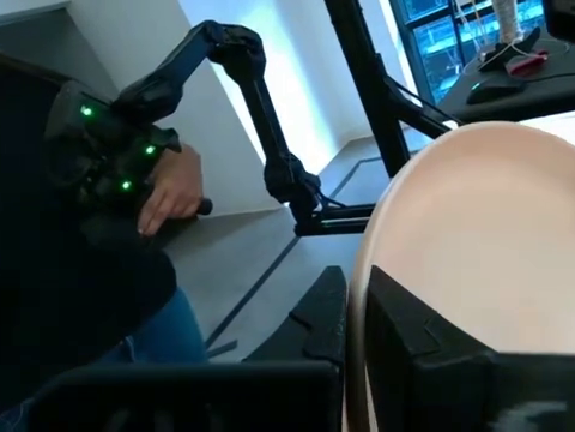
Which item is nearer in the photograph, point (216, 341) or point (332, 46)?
point (216, 341)

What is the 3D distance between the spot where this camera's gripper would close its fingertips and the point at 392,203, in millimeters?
33

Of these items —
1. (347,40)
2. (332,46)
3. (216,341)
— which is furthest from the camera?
(332,46)

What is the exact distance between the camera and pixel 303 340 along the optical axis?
6.5 centimetres

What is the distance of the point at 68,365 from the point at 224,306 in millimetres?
1897

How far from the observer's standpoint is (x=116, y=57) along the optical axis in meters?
3.230

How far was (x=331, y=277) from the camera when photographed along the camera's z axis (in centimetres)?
9.6

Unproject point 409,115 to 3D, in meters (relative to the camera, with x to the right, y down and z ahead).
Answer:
(0.180, -0.148, 0.564)

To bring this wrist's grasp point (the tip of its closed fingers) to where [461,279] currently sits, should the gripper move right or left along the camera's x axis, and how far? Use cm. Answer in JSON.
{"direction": "right", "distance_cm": 5.3}

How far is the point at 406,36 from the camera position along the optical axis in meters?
3.429

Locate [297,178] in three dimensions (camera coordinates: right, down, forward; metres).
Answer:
(0.022, -0.075, 0.782)

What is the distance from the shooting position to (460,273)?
0.155m

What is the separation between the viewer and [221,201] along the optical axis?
3731 mm

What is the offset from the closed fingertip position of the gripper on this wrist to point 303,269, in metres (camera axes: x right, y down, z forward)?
(0.087, 0.314, 2.330)

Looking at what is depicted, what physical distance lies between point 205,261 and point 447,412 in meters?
3.242

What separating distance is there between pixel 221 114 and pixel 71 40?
1.340 meters

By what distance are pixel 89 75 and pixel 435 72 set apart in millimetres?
2990

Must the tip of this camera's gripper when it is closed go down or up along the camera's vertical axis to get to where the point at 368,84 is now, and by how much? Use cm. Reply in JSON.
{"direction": "up", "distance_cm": 21.1}

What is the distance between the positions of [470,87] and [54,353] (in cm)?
103.7

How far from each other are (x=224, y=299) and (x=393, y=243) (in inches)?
98.57

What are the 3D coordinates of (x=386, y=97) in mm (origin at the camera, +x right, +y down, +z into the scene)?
(146, -173, 565)

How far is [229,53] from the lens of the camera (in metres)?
0.705

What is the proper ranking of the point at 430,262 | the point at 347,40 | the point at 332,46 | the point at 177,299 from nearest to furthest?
the point at 430,262
the point at 347,40
the point at 177,299
the point at 332,46

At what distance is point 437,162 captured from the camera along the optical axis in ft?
0.482

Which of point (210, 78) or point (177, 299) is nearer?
point (177, 299)

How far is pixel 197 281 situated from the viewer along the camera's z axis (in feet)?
9.665

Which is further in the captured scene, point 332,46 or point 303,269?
point 332,46
